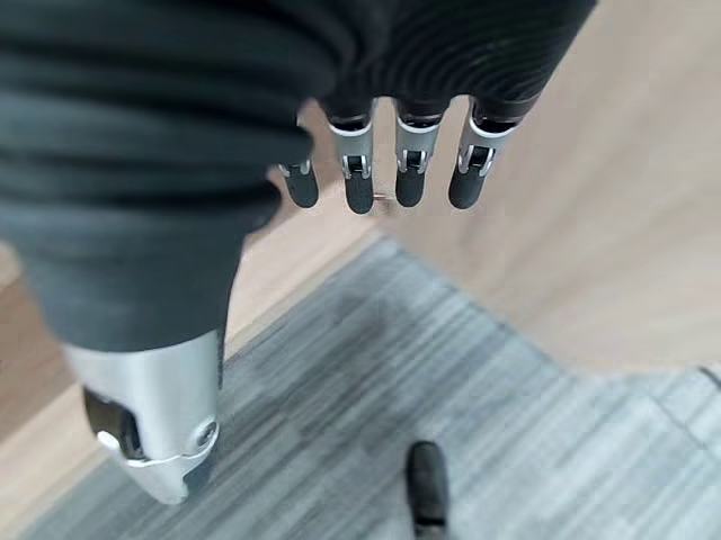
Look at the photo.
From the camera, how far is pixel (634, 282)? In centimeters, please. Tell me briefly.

It's about 32.7 centimeters away.

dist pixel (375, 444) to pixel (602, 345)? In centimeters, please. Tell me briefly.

roughly 35.5 centimeters

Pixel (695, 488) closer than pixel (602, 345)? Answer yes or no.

no

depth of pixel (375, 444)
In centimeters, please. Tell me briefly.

About 58.3 centimeters.

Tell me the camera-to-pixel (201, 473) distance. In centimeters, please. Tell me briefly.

Estimated at 10.7 centimeters.

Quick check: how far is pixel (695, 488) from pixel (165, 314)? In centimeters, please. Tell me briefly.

My estimate is 80.9 centimeters.

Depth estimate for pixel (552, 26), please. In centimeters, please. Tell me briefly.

Around 6.6 centimeters.

